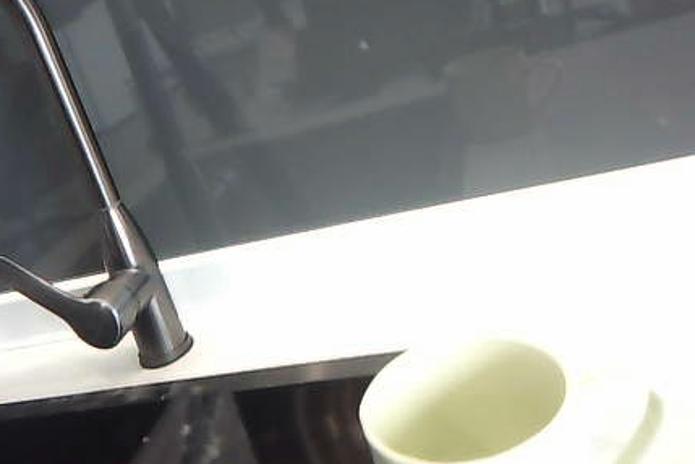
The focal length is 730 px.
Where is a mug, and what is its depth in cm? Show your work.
Location: (481, 427)
Opposite edges: (363, 430), (655, 430)
Apparent span = 655 − 363 = 292 px
Actual span ≈ 12.9 cm
Distance from the camera = focal length × actual span / apparent span = 730 × 12.9 / 292 = 32.2 cm
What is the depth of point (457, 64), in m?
0.574
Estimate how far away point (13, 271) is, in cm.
56.6
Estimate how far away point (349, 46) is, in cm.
59.2
